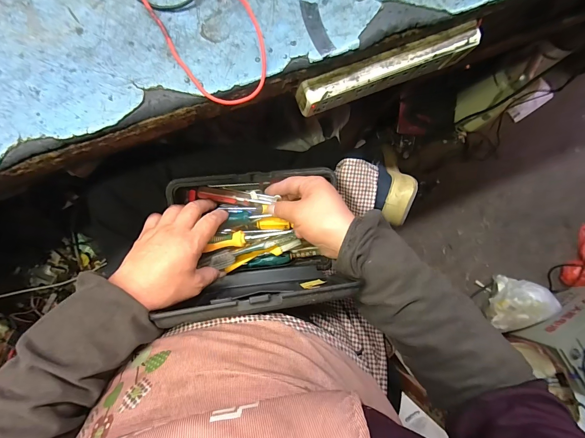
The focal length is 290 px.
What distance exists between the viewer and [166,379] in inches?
10.25

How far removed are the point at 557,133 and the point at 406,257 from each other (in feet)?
4.513

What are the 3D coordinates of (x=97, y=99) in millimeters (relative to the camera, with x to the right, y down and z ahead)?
(-165, -102, 250)

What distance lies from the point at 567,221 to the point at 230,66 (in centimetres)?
148.2

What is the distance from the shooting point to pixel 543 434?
239 millimetres

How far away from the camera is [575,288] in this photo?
3.725ft

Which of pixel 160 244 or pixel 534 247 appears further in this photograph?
pixel 534 247

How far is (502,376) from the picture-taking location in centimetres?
29.9

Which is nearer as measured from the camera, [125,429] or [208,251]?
[125,429]

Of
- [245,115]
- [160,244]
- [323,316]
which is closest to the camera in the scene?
[160,244]

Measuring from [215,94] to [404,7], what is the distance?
205 mm

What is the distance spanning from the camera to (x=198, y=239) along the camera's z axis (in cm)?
35.3

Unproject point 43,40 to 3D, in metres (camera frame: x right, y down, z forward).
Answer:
(-0.213, -0.153, 0.252)

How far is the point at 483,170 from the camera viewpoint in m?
1.160

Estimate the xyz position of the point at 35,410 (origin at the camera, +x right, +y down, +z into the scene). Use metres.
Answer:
(-0.212, 0.158, 0.243)

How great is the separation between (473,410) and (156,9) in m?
0.478

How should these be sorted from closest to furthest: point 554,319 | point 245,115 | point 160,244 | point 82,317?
point 82,317
point 160,244
point 245,115
point 554,319

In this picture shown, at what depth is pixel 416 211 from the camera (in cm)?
113.0

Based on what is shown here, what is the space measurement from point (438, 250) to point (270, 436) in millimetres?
1113

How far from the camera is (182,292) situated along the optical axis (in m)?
0.341

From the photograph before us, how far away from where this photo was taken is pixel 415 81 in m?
1.127

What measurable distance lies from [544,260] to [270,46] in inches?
54.42
